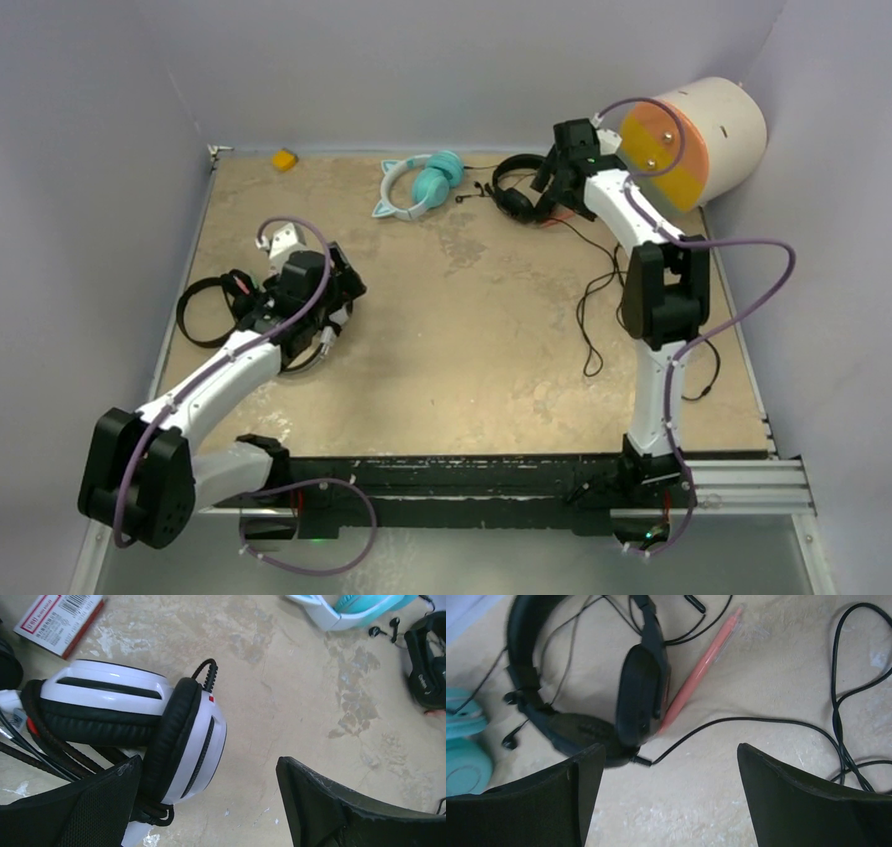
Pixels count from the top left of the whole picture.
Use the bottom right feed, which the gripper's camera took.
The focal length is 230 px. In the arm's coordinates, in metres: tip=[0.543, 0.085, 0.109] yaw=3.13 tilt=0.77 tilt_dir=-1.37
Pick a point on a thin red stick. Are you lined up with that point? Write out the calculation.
Thin red stick: at (698, 674)
Going straight down, the gripper lands at: (690, 725)
Gap right in the image ≈ 0.008 m
Gap up in the image ≈ 0.054 m
Image right, in the arm's axes = (cos(yaw), sin(yaw)) = (cos(3.13), sin(3.13)) = (-1.000, 0.012)
Image up, in the arm's axes = (-sin(yaw), cos(yaw)) = (-0.012, -1.000)
Move = gap right × image right + gap up × image up = 0.008 × (-1.000, 0.012) + 0.054 × (-0.012, -1.000) = (-0.009, -0.054) m
Target = tip + move = (0.543, 0.085) + (-0.009, -0.054) = (0.534, 0.031) m
Length of the move = √((-0.009)² + (-0.054)²) = 0.055 m
Lined up (within 0.02 m)? 0.055 ≥ 0.02, so no
